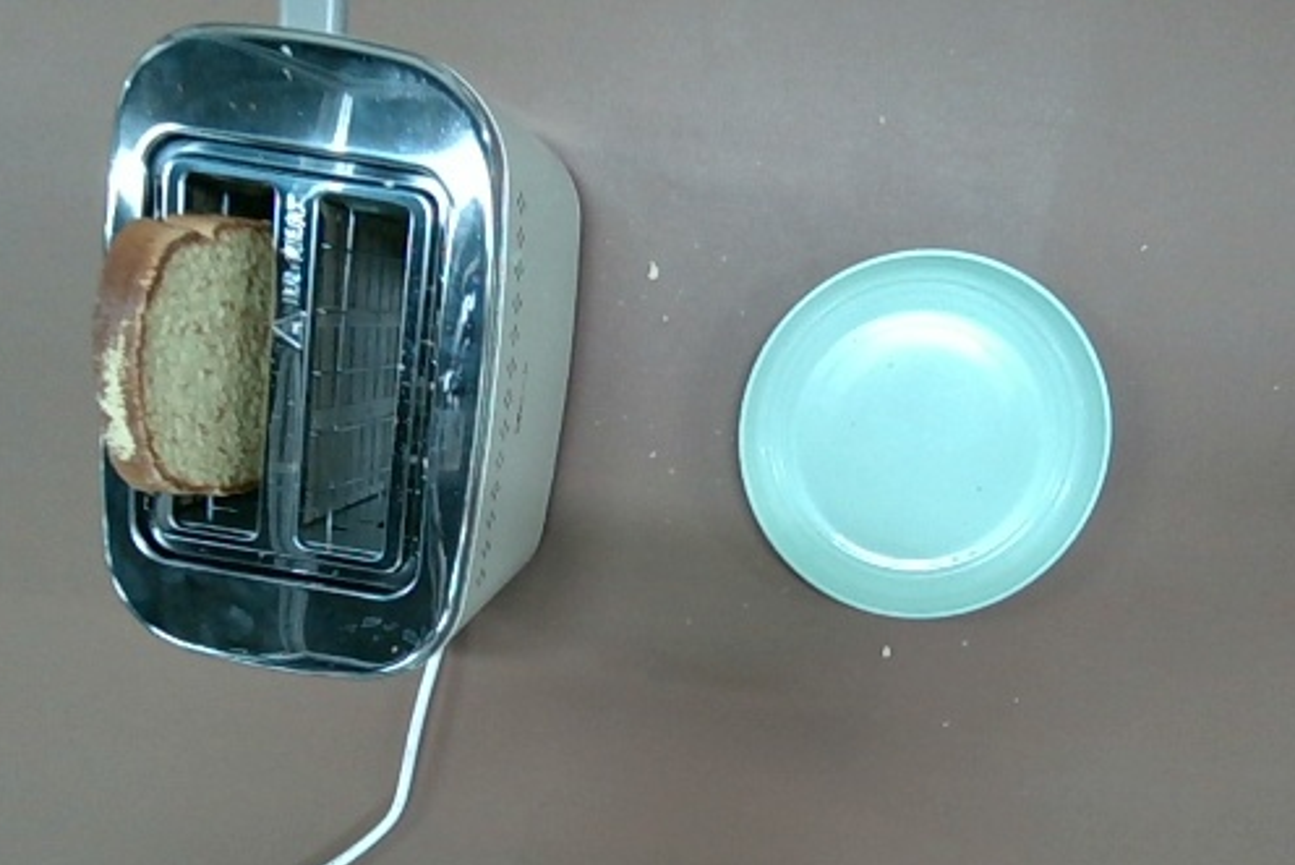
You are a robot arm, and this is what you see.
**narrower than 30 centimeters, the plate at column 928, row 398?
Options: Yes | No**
Yes

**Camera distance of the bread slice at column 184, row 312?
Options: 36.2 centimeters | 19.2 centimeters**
36.2 centimeters

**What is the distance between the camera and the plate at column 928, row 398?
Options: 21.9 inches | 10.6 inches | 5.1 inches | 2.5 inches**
21.9 inches

